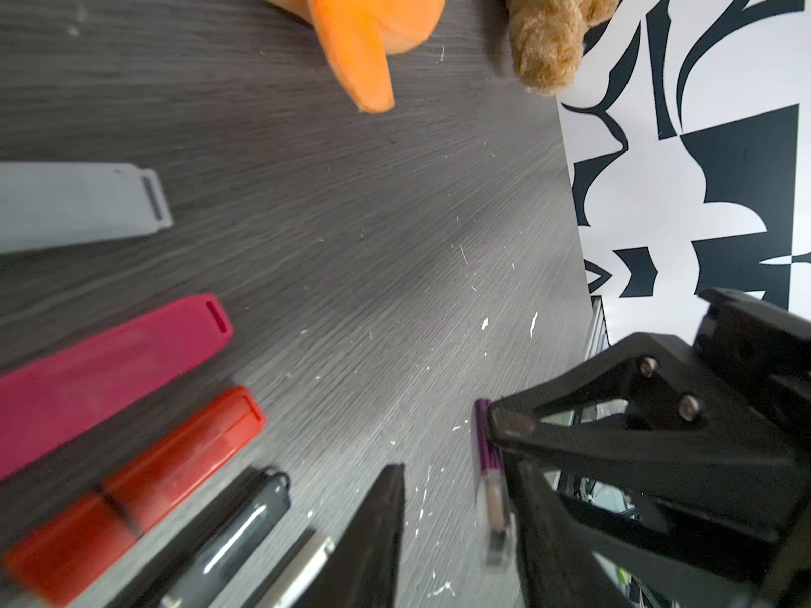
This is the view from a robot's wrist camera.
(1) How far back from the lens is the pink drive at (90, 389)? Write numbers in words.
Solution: eight centimetres
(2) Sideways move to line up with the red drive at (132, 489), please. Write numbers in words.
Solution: left by eight centimetres
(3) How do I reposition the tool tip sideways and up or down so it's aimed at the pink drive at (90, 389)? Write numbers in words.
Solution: left by nine centimetres, then up by three centimetres
